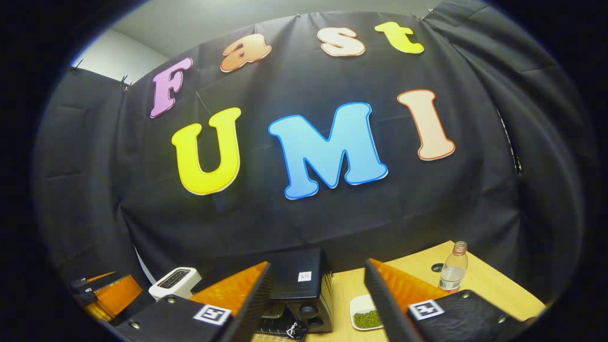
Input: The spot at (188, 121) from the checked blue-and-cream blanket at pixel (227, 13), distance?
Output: not in frame
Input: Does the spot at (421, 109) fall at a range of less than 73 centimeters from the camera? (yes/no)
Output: yes
